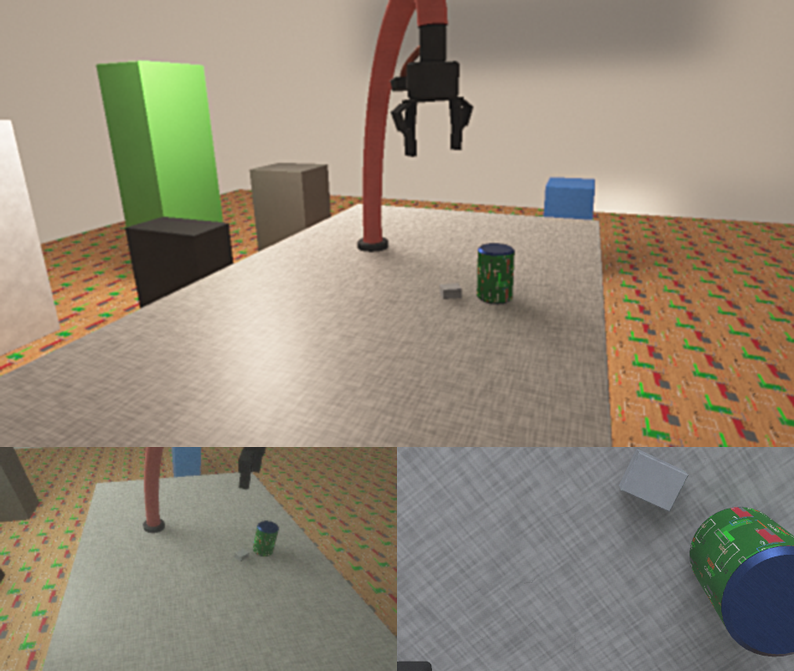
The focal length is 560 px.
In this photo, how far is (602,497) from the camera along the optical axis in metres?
0.429

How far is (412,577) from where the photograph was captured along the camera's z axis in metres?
0.445

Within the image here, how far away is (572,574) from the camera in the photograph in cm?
44.8

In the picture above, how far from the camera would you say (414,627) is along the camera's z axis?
458mm

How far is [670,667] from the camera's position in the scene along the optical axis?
0.478 m

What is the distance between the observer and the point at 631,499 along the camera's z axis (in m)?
0.430

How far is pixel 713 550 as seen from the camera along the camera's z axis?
38.5 centimetres
